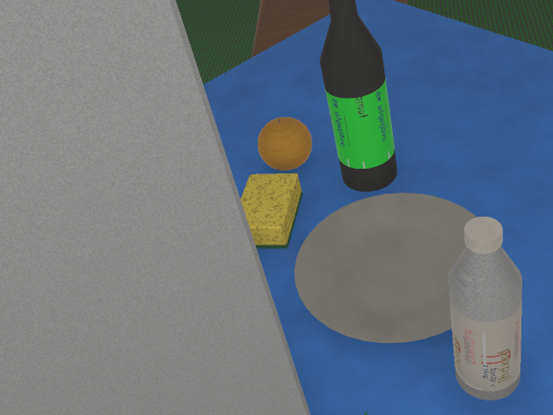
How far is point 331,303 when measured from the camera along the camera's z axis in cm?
77.5

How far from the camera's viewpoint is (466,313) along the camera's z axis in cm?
58.8

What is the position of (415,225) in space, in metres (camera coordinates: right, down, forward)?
(0.171, 0.022, 0.846)

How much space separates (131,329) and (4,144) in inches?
6.31

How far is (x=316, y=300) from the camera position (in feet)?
2.558

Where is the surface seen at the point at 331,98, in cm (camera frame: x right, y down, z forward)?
(6.7, -13.4, 84.2)

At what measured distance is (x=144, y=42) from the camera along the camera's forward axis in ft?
1.142

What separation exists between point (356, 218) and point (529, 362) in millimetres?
278

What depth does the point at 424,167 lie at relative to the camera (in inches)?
36.71

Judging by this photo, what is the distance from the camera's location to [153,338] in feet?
1.554

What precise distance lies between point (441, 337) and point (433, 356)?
0.079 feet

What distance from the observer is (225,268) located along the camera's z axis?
1.497 ft

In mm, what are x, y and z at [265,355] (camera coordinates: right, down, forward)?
(-8, 110, 520)

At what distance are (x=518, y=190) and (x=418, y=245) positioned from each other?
0.514 feet

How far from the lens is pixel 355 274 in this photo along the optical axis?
2.656ft

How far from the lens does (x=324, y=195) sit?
93.2cm
